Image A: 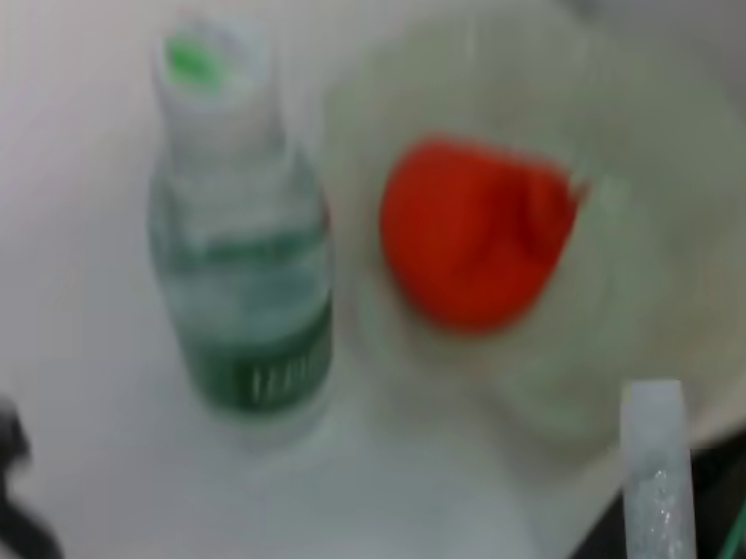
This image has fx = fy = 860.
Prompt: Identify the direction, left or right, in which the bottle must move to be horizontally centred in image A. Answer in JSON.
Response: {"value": "right"}

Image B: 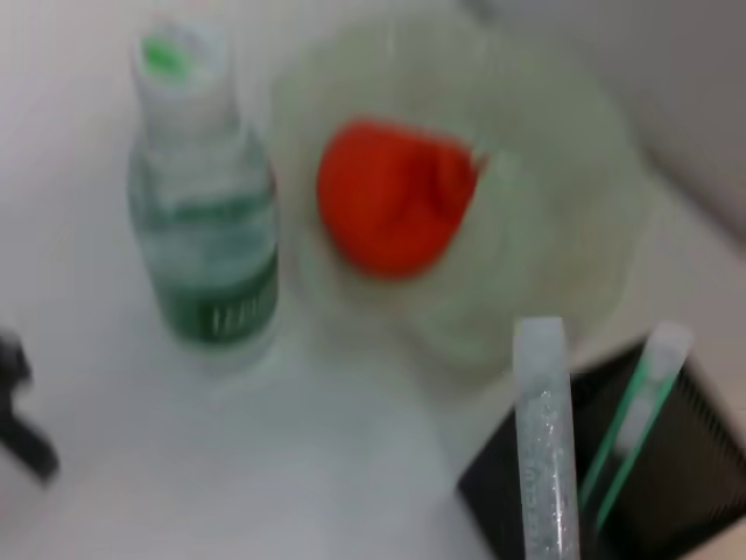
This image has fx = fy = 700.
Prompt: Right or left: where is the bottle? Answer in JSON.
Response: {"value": "left"}

